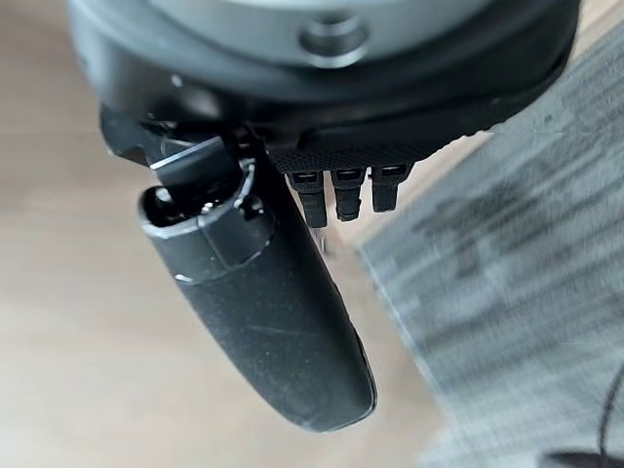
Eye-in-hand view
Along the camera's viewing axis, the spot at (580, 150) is 50cm out.
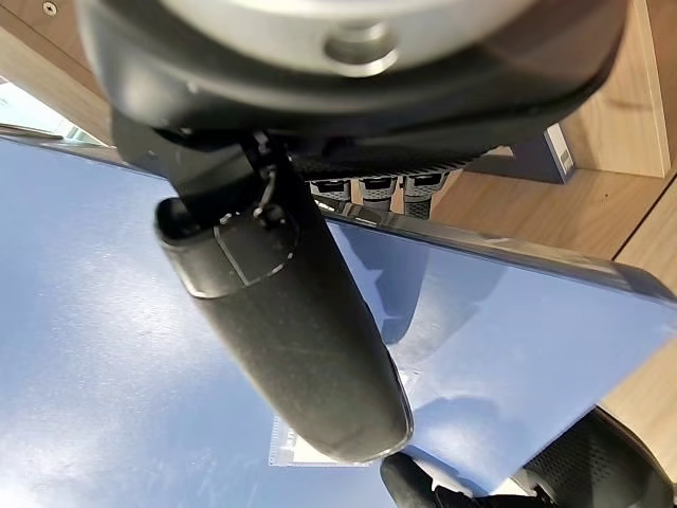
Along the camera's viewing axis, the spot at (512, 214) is 57cm out.
